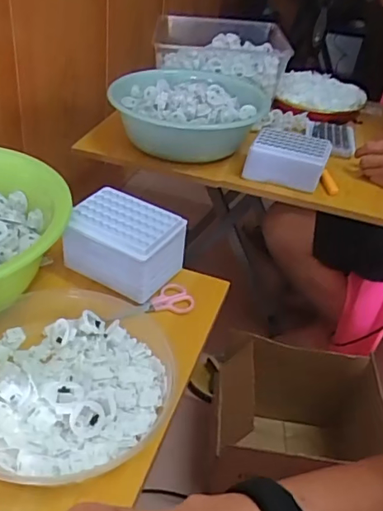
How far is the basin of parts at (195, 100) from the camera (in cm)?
98.1
